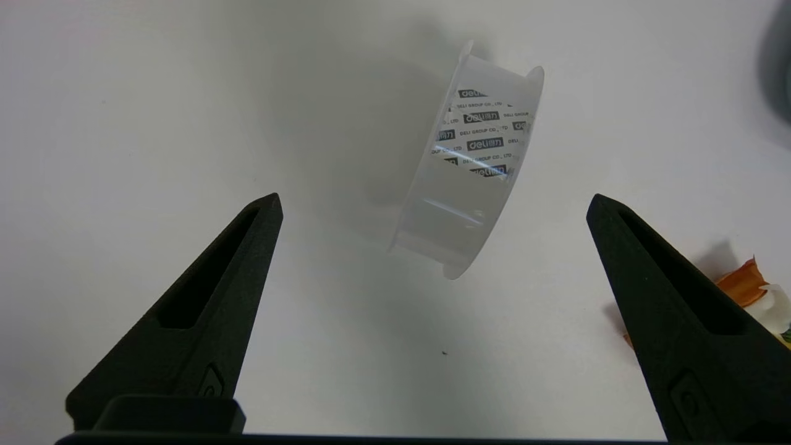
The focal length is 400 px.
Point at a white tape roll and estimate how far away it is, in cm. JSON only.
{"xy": [469, 163], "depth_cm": 14.8}
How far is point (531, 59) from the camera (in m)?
0.239
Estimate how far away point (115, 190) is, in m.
0.251
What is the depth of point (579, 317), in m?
0.254
